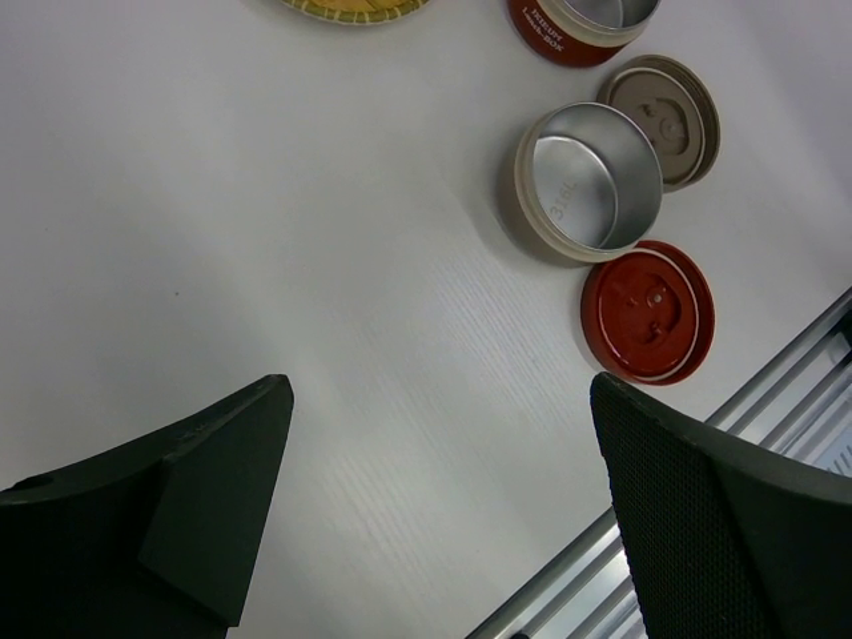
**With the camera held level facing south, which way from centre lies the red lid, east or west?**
west

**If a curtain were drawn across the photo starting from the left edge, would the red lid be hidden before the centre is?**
no

